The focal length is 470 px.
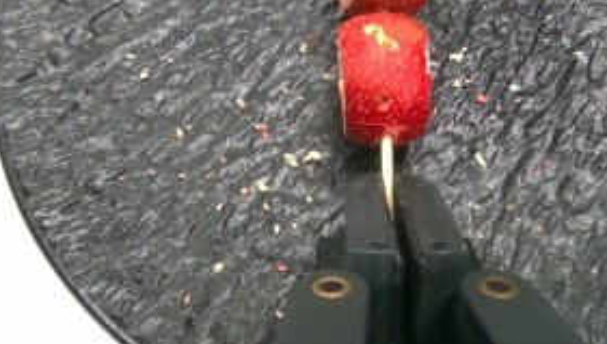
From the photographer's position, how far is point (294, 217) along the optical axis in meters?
0.11

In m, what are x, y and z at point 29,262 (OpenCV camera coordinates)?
(-0.068, 0.023, 0.121)

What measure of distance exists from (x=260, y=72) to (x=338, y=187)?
0.04 metres

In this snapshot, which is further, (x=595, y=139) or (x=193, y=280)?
(x=595, y=139)

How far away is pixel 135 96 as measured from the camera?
12.1cm

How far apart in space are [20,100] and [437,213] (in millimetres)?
96

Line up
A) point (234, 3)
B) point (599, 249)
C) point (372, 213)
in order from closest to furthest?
point (372, 213), point (599, 249), point (234, 3)

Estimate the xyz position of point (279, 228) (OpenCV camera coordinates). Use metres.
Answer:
(-0.005, 0.013, 0.112)

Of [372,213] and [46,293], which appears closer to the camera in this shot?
[372,213]

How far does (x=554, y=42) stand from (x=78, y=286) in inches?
5.52

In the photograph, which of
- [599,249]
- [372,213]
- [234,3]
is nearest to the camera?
[372,213]

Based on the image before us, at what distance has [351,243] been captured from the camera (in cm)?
7.9

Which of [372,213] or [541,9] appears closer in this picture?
[372,213]

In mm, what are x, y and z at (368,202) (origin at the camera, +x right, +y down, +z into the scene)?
(13, 6, 91)

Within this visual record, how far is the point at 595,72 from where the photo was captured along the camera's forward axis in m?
0.13

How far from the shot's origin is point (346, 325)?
0.206 feet

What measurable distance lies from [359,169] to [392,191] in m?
0.02

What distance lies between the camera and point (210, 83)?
12.6 centimetres

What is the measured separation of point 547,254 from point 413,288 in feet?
0.17

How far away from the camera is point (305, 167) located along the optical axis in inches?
4.71

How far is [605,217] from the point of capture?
0.371ft

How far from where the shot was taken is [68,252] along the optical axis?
0.327 feet

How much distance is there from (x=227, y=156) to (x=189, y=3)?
0.05 m
